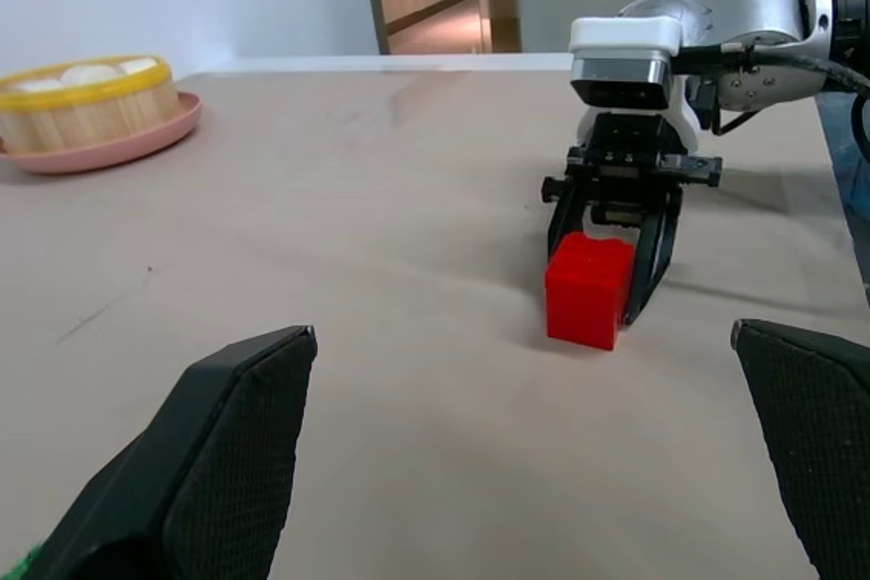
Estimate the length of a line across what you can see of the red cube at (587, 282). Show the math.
Actual size ≈ 4.7 cm
Edges: (576, 343), (595, 239)
Size in the image = √((595 - 576)² + (343 - 239)²) = 106 px
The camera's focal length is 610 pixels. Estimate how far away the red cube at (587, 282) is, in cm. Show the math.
Distance from the camera = focal length × actual size / size in the image = 610 × 4.7 / 106 = 27.0 cm
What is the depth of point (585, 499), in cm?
20.3
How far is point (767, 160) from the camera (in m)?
0.416
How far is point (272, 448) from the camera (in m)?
0.080
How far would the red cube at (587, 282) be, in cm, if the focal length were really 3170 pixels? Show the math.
Distance from the camera = focal length × actual size / size in the image = 3170 × 4.7 / 106 = 140.6 cm
